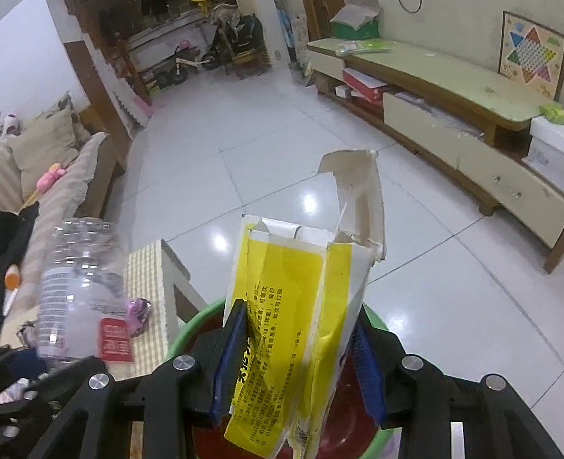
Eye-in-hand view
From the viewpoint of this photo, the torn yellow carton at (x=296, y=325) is ten centimetres away.
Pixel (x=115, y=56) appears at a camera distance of two hundred sixty centimetres.
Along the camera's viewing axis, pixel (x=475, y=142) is seventy-nine centimetres out.
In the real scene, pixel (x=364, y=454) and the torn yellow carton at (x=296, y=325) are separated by nineteen centimetres, point to point.
